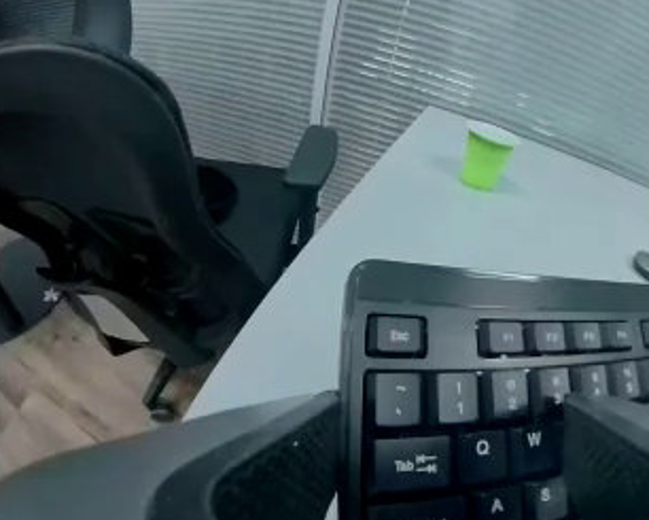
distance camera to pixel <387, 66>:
673 mm
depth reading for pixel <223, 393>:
175 mm
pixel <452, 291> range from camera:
95 mm
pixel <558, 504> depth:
68 mm
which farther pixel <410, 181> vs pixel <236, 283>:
Pixel <236, 283>
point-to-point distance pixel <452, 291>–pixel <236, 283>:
482 mm
